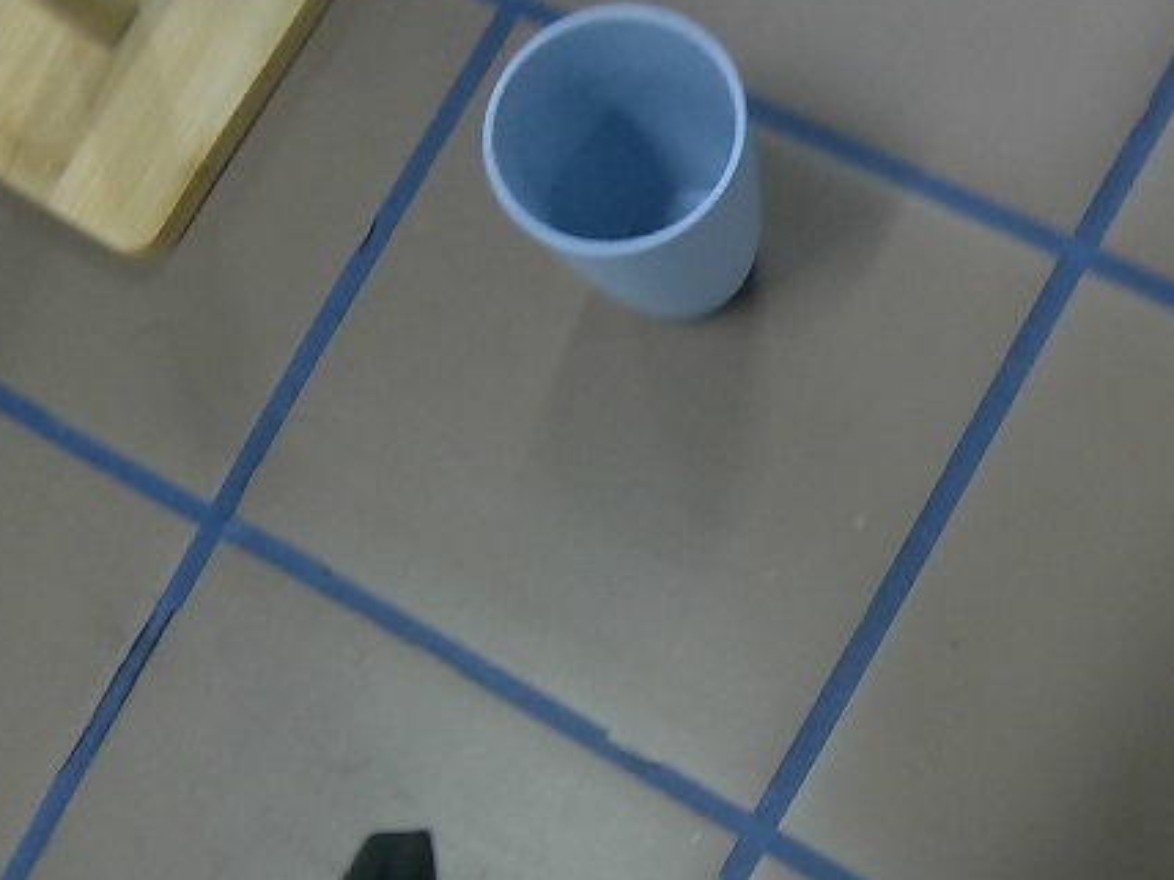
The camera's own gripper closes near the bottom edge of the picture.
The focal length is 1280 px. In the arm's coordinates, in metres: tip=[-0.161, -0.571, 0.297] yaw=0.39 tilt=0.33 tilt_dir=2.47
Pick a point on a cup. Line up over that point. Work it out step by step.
Cup: at (624, 163)
Spot straight below the gripper: (919, 723)
Error right in the image ~ -0.099 m
Error up in the image ~ 0.199 m
Image right, in the arm's axes = (cos(yaw), sin(yaw)) = (cos(0.39), sin(0.39)) = (0.925, 0.380)
Image up, in the arm's axes = (-sin(yaw), cos(yaw)) = (-0.380, 0.925)
Move = error right * image right + error up * image up = -0.099 * (0.925, 0.380) + 0.199 * (-0.380, 0.925) = (-0.167, 0.146) m
Target = tip + move = (-0.161, -0.571) + (-0.167, 0.146) = (-0.328, -0.425) m
Distance to move = sqrt((-0.167)**2 + 0.146**2) = 0.222 m
Lined up before the move (within 0.02 m)? 0.222 >= 0.02, so no
